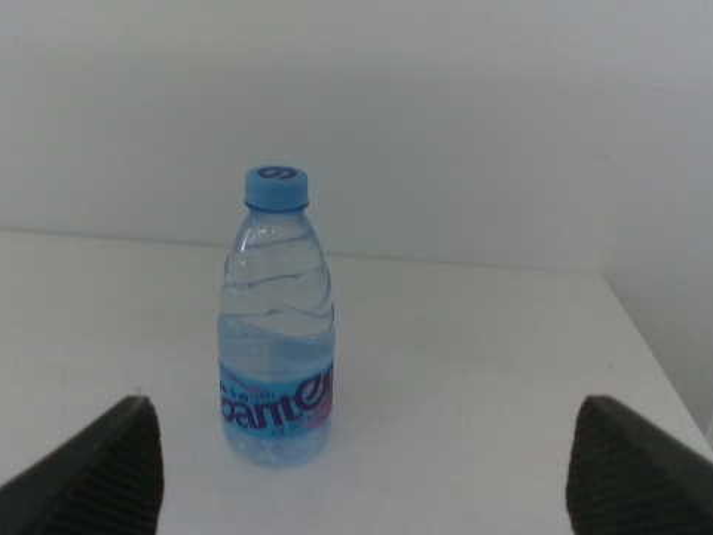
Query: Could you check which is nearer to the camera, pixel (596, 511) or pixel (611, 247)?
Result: pixel (596, 511)
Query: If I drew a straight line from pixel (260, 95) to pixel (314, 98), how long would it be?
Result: ~48 mm
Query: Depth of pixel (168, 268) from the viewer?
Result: ~603 mm
